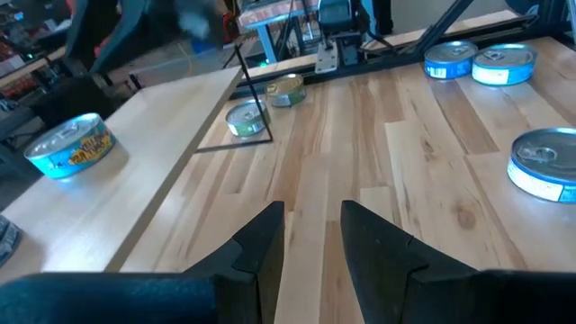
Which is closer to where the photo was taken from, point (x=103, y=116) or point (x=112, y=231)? point (x=112, y=231)
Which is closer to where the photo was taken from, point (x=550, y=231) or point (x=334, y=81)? point (x=550, y=231)
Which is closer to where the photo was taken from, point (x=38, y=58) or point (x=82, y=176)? point (x=82, y=176)
